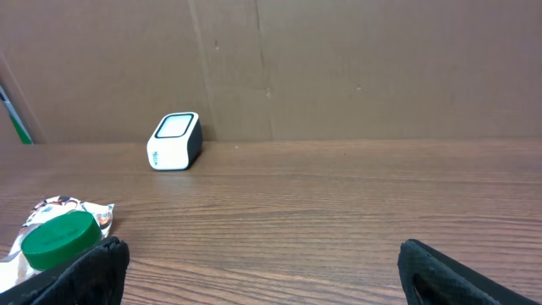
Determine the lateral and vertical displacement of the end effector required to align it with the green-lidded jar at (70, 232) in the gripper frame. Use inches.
Left by 8.2 inches, down by 4.9 inches.
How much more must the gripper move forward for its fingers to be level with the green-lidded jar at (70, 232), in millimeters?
151 millimeters.
